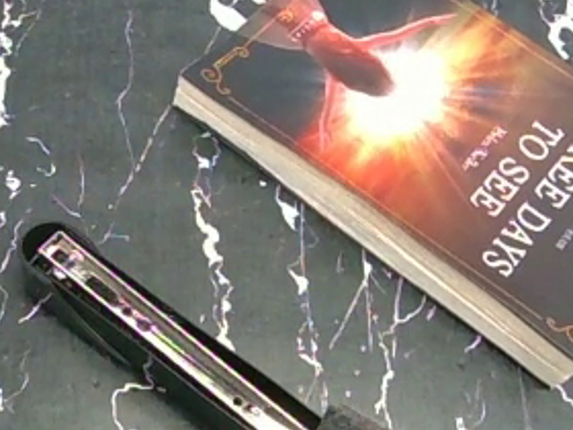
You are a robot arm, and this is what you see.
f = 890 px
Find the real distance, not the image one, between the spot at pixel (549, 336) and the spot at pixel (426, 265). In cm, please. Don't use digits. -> five centimetres
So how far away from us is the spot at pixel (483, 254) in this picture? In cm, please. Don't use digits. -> forty centimetres
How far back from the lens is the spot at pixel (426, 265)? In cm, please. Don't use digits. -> forty centimetres
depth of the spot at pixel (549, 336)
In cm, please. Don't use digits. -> thirty-eight centimetres
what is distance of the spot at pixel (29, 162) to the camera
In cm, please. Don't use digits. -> forty centimetres
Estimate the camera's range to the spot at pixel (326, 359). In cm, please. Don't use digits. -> thirty-eight centimetres
